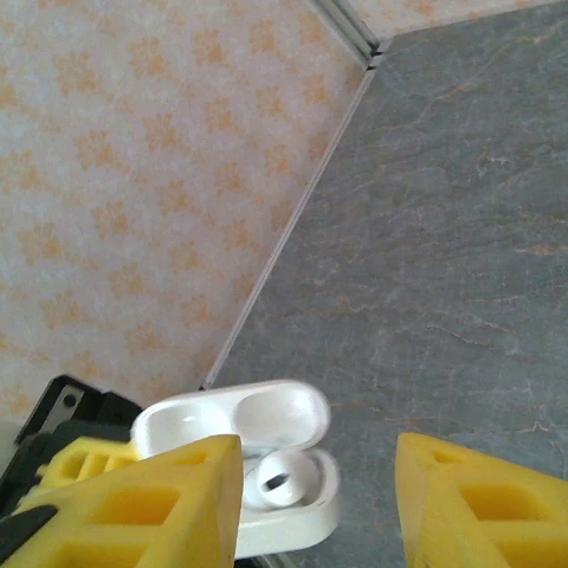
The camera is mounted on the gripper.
* **depth at the white charging case @ [289, 527]:** 13 cm
* **the white charging case @ [289, 527] vertical offset from gripper line, end-effector frame:** Down: 5 cm
